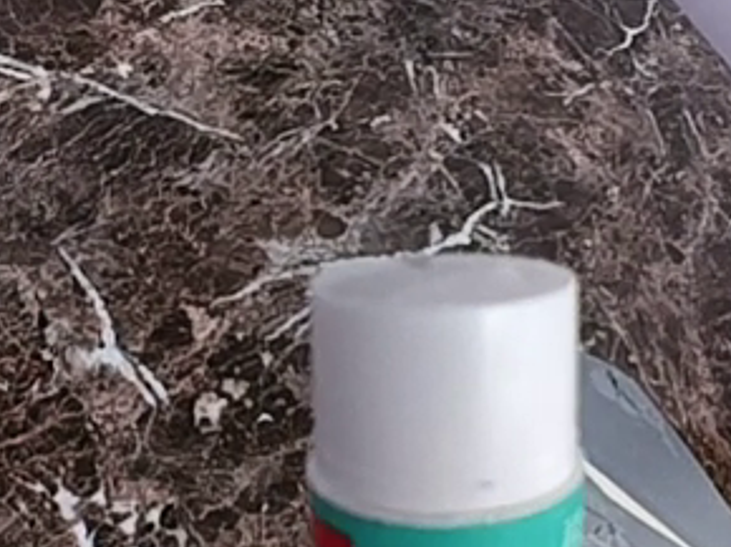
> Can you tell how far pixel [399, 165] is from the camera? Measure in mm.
433
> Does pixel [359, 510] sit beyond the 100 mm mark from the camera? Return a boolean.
False
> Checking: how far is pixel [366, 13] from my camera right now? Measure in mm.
482
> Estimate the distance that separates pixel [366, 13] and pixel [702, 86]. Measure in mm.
335
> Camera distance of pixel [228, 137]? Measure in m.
0.386
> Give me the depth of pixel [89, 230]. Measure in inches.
12.9
